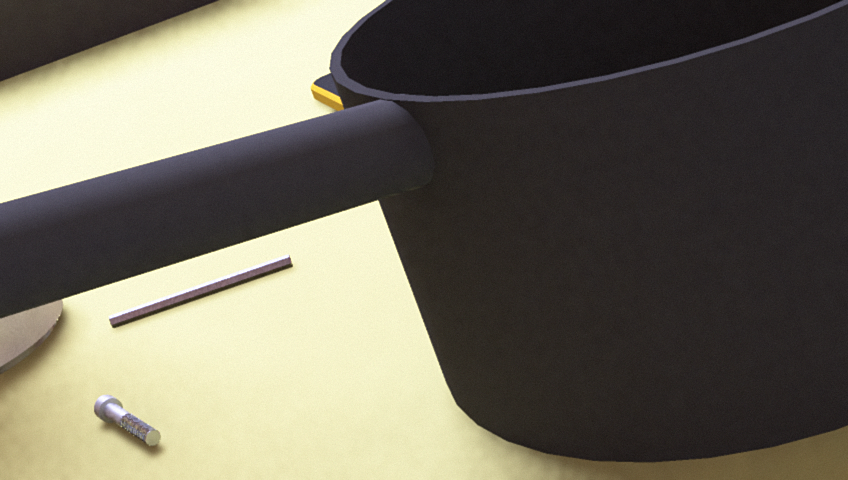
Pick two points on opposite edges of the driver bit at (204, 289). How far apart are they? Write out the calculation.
Real size ≈ 6.6 cm
Opposite edges: (110, 322), (291, 260)
Apparent size = √((291 − 110)² + (322 − 260)²) = 191 px
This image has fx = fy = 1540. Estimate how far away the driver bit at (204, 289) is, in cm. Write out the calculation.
Distance = focal length × real size / apparent size = 1540 × 6.6 / 191 = 53.2 cm
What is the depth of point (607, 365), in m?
0.349
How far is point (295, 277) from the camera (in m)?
0.530
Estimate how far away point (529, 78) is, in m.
0.474
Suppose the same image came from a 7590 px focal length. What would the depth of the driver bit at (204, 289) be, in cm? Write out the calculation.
Distance = focal length × real size / apparent size = 7590 × 6.6 / 191 = 262.3 cm
